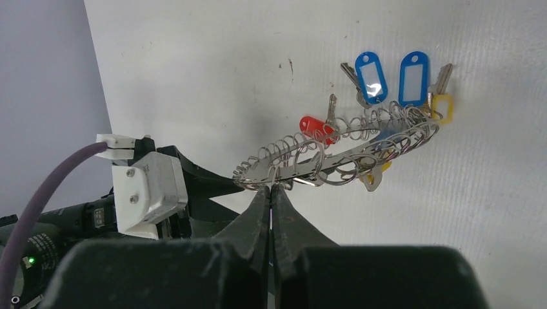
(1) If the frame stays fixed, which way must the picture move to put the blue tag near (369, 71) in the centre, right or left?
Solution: Left
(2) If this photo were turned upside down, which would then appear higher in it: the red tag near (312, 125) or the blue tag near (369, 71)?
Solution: The red tag
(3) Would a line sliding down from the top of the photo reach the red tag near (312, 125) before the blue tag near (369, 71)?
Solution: No
